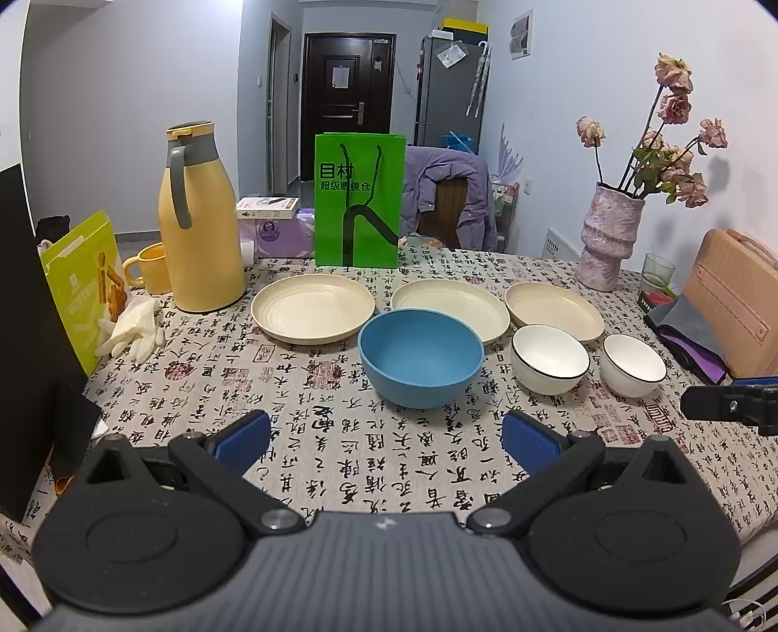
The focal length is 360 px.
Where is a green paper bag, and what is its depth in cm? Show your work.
Location: (358, 198)
Edges: (314, 198), (400, 201)
Size in the image = √((400 - 314)² + (201 - 198)²) = 86 px
Physical size ≈ 17.2 cm
Depth = focal length × physical size / size in the image = 360 × 17.2 / 86 = 72.0 cm
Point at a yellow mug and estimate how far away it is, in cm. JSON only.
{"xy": [155, 277], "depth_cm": 60.9}
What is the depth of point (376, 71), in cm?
403.4
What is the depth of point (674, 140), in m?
0.759
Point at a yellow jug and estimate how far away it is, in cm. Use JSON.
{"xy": [198, 218], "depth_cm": 49.7}
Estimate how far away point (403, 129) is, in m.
4.494
